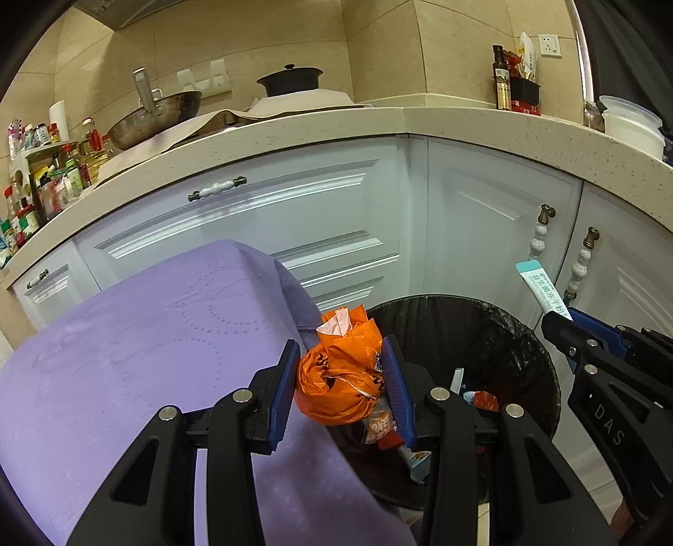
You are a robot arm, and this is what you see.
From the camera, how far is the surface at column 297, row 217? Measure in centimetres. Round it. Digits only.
53

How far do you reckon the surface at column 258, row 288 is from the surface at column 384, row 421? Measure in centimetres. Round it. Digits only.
24

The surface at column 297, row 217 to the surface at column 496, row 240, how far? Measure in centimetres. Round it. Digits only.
39

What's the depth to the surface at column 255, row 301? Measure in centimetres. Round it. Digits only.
26

